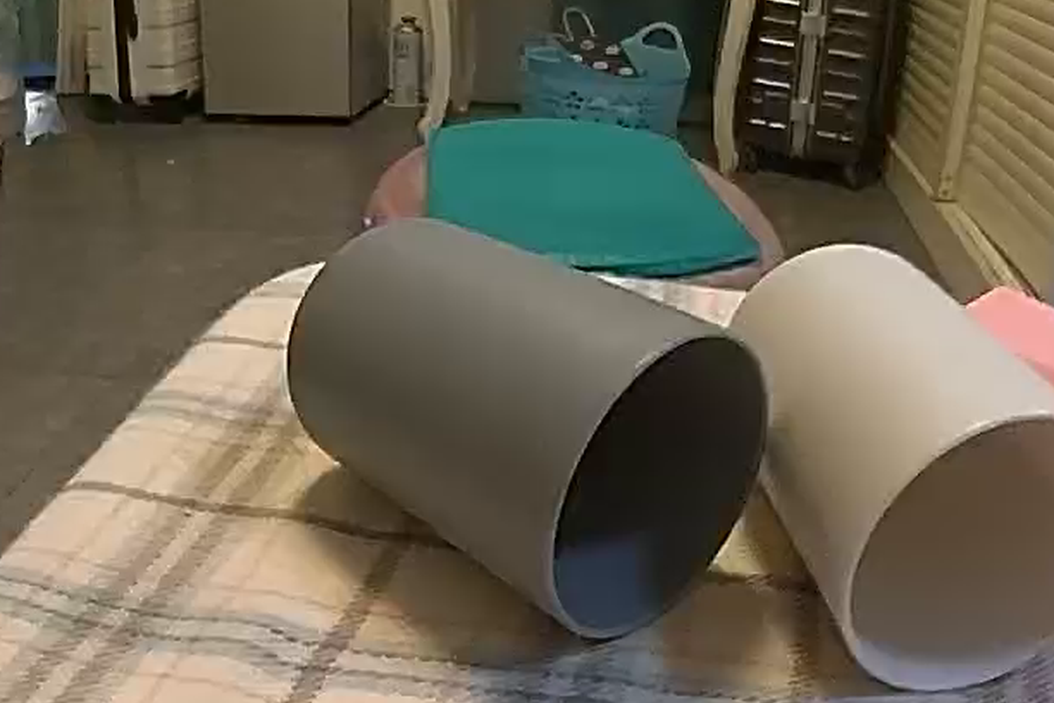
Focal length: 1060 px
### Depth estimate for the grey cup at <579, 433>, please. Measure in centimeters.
19.3 centimeters

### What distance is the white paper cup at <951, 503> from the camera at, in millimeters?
212 millimeters

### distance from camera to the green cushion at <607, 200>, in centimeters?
62.0 centimeters

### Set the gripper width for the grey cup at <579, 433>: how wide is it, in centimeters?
6.3 centimeters

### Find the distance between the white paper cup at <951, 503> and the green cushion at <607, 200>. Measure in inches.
17.6 inches

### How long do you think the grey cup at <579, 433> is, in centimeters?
11.4 centimeters

